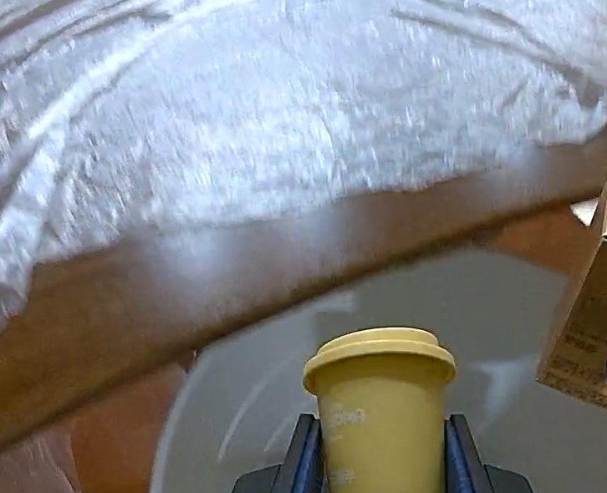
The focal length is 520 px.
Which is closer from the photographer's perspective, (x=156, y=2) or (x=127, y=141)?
(x=127, y=141)

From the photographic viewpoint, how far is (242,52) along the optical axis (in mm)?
253

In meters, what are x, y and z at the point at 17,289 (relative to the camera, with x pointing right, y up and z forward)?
(-0.101, -0.012, 0.161)

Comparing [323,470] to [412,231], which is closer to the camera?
[323,470]

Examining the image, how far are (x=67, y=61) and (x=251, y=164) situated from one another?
0.152 metres

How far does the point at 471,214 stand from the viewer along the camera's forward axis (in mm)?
180

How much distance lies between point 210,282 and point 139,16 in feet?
0.713

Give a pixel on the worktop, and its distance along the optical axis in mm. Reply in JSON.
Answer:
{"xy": [234, 261], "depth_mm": 167}

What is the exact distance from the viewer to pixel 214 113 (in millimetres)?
218

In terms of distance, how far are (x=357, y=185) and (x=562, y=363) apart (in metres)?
0.095

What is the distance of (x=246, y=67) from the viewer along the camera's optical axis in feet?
0.799

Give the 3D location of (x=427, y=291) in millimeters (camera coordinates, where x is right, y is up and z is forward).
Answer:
(65, -23, 263)

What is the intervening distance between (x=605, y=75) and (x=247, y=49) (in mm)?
204

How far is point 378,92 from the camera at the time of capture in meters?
0.228

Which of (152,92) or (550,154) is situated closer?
(550,154)

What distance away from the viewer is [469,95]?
0.229 m

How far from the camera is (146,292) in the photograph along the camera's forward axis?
0.160 metres

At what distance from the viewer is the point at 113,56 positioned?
258mm
